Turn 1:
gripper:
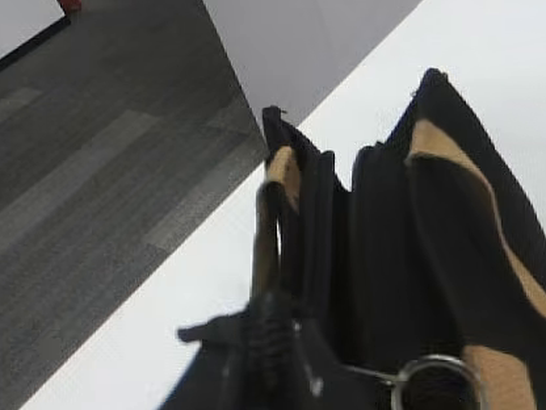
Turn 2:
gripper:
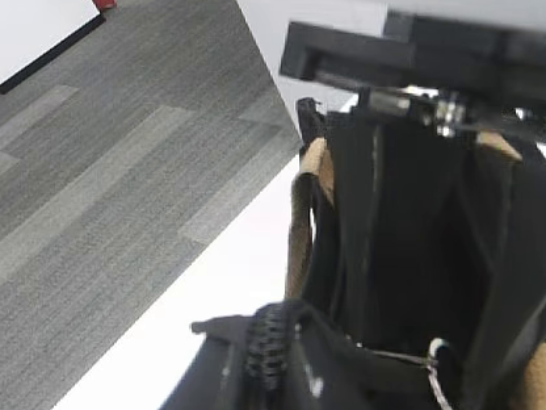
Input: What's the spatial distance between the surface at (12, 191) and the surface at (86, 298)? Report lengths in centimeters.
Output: 87 centimetres
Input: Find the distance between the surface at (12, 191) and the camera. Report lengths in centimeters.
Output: 234 centimetres
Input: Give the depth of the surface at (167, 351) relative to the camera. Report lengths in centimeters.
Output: 47 centimetres
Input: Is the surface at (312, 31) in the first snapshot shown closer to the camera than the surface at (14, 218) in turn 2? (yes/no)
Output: yes
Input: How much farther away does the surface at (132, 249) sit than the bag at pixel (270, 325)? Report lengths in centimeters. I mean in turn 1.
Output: 157 centimetres
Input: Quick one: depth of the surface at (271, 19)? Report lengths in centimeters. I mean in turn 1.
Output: 120 centimetres
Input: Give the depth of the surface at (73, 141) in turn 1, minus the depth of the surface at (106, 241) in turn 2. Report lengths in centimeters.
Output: 49 centimetres
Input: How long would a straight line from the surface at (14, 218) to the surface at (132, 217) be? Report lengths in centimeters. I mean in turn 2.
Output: 56 centimetres
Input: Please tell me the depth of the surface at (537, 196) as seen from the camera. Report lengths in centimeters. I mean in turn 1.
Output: 42 centimetres
